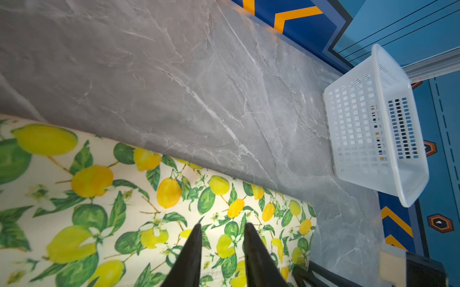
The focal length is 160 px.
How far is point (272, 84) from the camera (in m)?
0.276
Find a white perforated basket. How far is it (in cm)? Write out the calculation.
Position in the image: (372, 118)
Opposite edges: (362, 62), (385, 193)
Size in pixels = √((385 - 362)² + (193 - 62)²) = 133 px
Real size ≈ 22.1 cm
Depth = focal length · real size / size in pixels = 160 · 22.1 / 133 = 26.6 cm
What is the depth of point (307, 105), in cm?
33.2
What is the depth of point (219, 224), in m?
0.172
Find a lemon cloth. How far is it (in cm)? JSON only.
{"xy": [104, 204], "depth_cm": 11.5}
